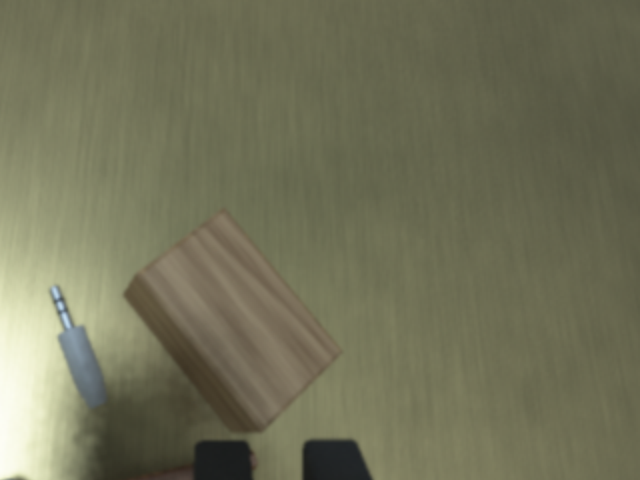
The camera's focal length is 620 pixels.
What is the true 3D distance from the plug at x=79, y=355 to the block at x=231, y=325 (mm)? Tell me briefly.
The distance is about 45 mm.

Let me check the distance from the spot at x=51, y=231 to the spot at x=67, y=231. (Unit: mm) Tell me briefly.
Just about 5 mm.

How far from the spot at x=77, y=461 is the spot at x=83, y=365 (mm)? Tell me briefly.
Looks like 27 mm.

how far away is the spot at x=343, y=397 from the camera in this shot
(Unit: mm) Tell me briefly.
Approximately 207 mm.

